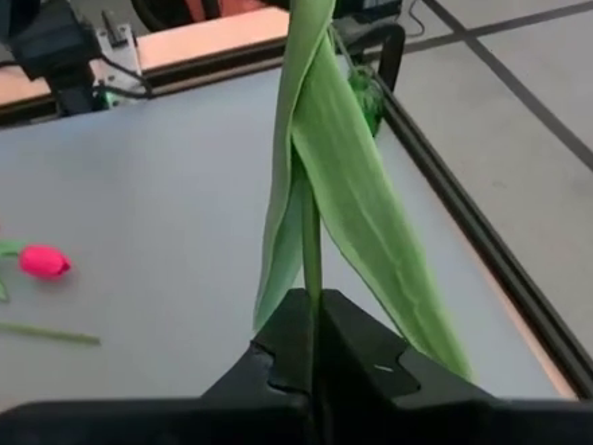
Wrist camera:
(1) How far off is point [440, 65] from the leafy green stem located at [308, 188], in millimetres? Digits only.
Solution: 2111
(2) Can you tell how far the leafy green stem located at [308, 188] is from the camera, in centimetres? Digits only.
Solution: 11.6
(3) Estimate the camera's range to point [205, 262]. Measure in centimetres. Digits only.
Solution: 44.1
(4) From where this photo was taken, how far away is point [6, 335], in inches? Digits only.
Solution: 15.5
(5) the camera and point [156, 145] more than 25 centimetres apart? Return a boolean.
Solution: true
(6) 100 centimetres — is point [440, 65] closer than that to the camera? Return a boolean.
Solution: false
